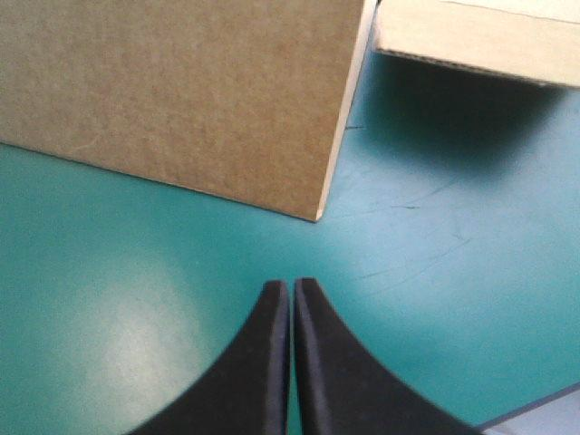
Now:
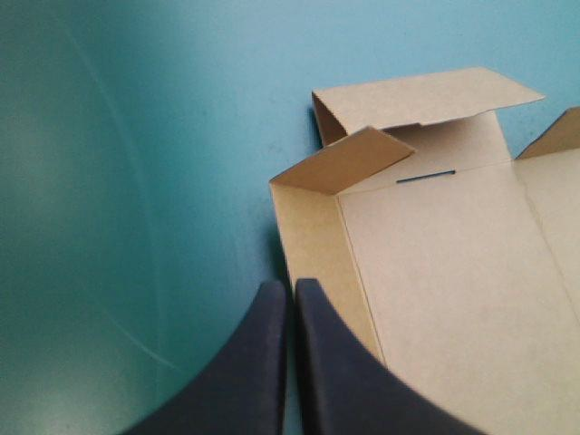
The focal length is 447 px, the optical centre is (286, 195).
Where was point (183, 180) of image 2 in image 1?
out of view
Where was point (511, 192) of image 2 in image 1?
out of view
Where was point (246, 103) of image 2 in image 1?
out of view
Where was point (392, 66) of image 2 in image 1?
out of view
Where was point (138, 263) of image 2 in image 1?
out of view
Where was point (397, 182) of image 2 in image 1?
out of view
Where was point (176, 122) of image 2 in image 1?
out of view
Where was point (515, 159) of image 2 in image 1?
out of view
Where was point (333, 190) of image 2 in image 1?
out of view
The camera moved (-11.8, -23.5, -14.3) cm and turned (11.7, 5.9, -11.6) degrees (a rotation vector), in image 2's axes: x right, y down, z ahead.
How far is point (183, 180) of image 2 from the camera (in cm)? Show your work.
In image 1: out of view, so can't triangulate
Depth by eye ≈ 40.9 cm
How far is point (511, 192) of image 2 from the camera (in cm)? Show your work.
In image 1: out of view, so can't triangulate
Depth by eye ≈ 42.9 cm
